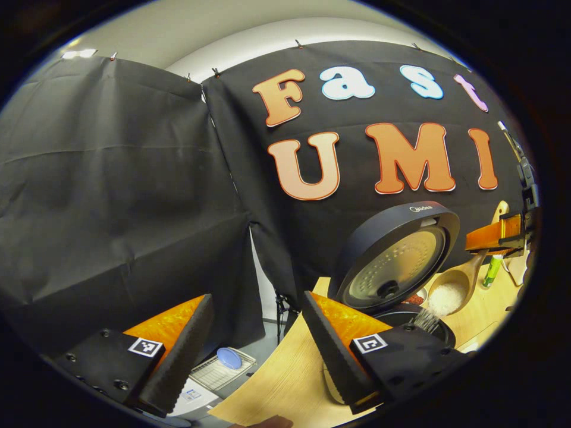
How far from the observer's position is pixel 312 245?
97.3 centimetres

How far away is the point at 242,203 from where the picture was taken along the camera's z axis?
41.07 inches

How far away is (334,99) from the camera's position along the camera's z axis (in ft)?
2.294

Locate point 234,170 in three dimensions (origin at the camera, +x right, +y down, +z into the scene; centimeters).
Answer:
(-27.6, -27.0, 98.6)

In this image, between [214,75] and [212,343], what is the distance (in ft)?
6.292

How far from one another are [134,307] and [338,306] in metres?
0.608

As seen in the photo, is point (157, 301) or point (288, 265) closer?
point (157, 301)

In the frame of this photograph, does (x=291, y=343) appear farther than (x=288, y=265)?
No

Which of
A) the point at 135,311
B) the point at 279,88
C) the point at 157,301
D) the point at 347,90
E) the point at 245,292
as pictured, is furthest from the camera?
the point at 245,292

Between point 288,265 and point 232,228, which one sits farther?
point 288,265

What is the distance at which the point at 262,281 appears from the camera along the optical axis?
1.191 metres

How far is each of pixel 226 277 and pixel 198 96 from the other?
118.7 centimetres

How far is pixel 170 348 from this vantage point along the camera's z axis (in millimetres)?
58

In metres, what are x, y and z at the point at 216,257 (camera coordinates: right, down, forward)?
(-0.300, 0.220, 0.782)

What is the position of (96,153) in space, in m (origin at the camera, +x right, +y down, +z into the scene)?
(-0.536, -0.209, 0.316)

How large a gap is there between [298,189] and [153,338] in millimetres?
875

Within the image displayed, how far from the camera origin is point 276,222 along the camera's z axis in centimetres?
104.6

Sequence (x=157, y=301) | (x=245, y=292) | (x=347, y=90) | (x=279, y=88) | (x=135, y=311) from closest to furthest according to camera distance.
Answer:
(x=135, y=311), (x=157, y=301), (x=347, y=90), (x=279, y=88), (x=245, y=292)

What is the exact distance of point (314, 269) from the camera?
1.033m

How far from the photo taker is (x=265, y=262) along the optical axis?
111.4cm

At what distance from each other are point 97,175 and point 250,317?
1.226 m

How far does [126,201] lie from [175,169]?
27.1 cm

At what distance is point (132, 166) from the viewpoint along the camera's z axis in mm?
452
